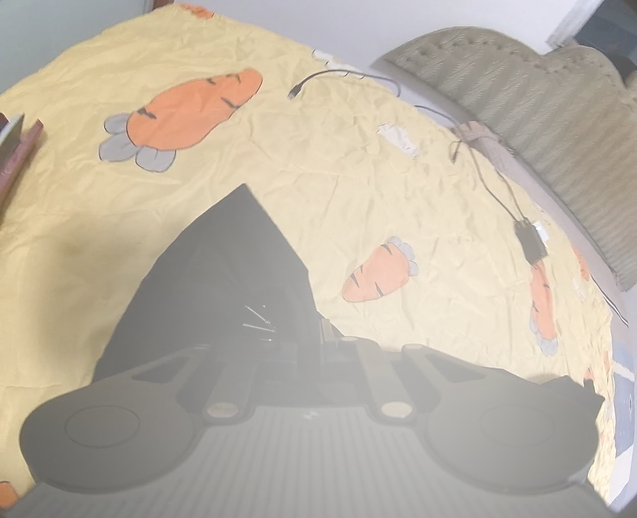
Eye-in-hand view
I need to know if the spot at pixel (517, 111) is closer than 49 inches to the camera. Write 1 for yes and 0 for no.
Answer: 1
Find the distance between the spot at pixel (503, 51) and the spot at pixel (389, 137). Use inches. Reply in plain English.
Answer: The segment joining the spot at pixel (503, 51) and the spot at pixel (389, 137) has a length of 25.3 inches.
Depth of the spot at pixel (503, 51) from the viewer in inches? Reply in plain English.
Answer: The spot at pixel (503, 51) sits 22.7 inches from the camera.
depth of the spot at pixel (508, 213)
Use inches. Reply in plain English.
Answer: Seen from the camera, the spot at pixel (508, 213) lies at a depth of 18.6 inches.
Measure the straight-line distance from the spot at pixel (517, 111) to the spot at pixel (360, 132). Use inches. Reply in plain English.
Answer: The distance from the spot at pixel (517, 111) to the spot at pixel (360, 132) is 29.6 inches.
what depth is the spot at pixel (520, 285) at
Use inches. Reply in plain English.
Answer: Measured from the camera, the spot at pixel (520, 285) is 14.8 inches away.
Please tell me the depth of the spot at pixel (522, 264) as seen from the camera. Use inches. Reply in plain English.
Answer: The picture puts the spot at pixel (522, 264) at a depth of 16.2 inches.
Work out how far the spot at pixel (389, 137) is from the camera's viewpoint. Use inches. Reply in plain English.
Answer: The range from the camera to the spot at pixel (389, 137) is 15.8 inches.
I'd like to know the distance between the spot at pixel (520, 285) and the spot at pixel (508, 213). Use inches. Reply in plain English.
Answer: As the crow flies, the spot at pixel (520, 285) to the spot at pixel (508, 213) is 6.5 inches.
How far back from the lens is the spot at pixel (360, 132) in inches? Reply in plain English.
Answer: The spot at pixel (360, 132) has a depth from the camera of 14.8 inches.
